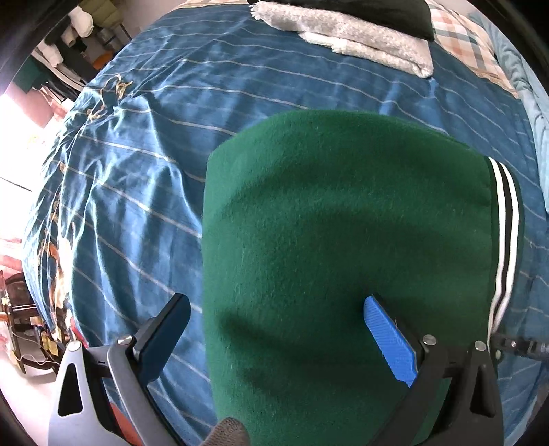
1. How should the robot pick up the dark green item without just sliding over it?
Pinch a fold of fabric, then lift gently
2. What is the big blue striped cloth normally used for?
Covering a bed
3. Can you estimate how far the blue striped bedspread near 164,144 is from the green fleece garment near 329,240?
9.3 inches
4. ok so pixel 295,318 and pixel 202,381, which one is further away from the camera in this shot
Pixel 202,381
5. Camera-to-blue striped bedspread near 164,144 range?
9.0 inches
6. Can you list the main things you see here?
Green fabric item, blue striped bedspread, folded white fleecy fabric, black fabric, plaid fabric, gripper jaws
